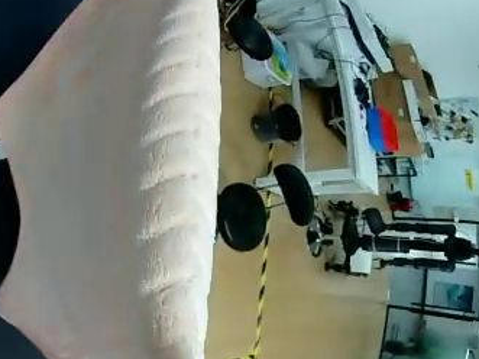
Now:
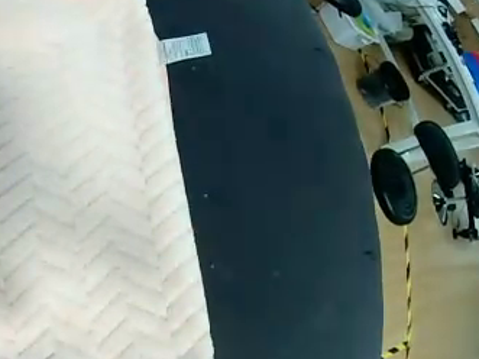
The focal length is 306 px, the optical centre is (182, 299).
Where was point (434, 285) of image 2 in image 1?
[293, 309]
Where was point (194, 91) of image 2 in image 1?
out of view
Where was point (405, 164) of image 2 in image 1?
[260, 197]
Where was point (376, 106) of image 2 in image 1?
[266, 141]
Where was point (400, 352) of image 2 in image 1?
out of view
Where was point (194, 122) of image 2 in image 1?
out of view
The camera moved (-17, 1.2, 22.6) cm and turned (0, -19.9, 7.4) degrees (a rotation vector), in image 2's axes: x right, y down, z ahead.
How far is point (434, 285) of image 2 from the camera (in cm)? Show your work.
Match in image 1: (293, 309)
Lens distortion: too large to triangulate
Depth ≈ 148.9 cm
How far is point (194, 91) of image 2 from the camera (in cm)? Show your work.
Match in image 1: out of view, so can't triangulate
Depth ≈ 22.2 cm
